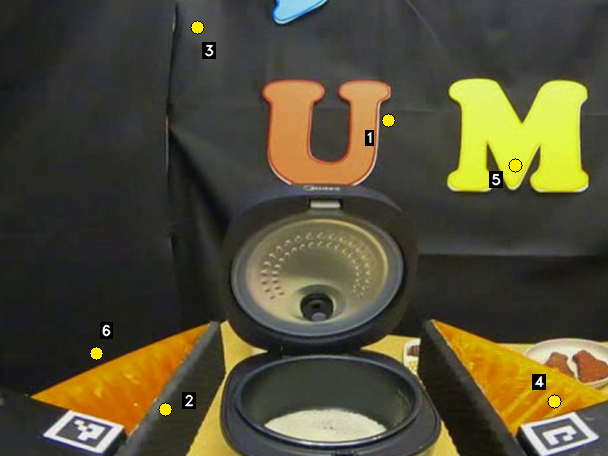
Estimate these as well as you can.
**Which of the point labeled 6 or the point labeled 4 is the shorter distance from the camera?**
The point labeled 4

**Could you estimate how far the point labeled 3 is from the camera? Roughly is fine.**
Approximately 102 cm

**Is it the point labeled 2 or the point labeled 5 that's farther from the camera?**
The point labeled 5

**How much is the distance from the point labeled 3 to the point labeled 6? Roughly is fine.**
Approximately 104 cm

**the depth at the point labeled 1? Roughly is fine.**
Approximately 98 cm

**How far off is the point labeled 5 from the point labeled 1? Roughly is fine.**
Approximately 34 cm

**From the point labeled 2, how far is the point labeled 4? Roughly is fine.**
Approximately 10 cm

